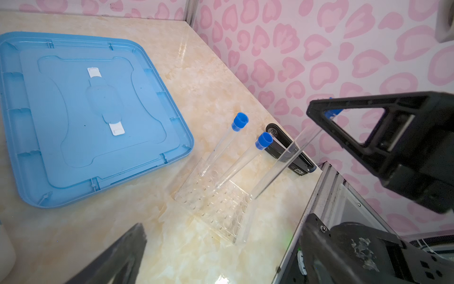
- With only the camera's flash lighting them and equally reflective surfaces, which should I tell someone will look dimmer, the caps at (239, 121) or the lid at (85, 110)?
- the lid
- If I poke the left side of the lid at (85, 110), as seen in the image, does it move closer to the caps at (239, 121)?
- yes
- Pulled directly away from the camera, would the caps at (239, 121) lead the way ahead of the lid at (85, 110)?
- no
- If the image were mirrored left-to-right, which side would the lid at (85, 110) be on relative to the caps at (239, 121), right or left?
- right
